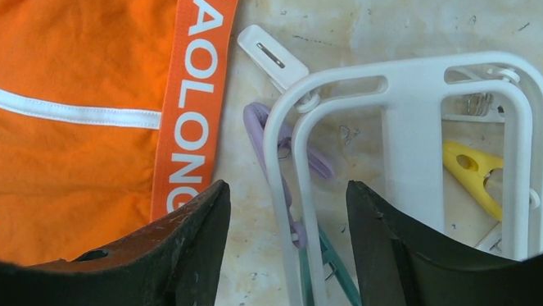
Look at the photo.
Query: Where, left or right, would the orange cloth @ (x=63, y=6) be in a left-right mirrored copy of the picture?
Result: Right
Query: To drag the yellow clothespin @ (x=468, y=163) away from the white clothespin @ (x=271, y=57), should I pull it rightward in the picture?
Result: Yes
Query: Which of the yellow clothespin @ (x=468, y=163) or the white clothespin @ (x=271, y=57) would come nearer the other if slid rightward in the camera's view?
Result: The white clothespin
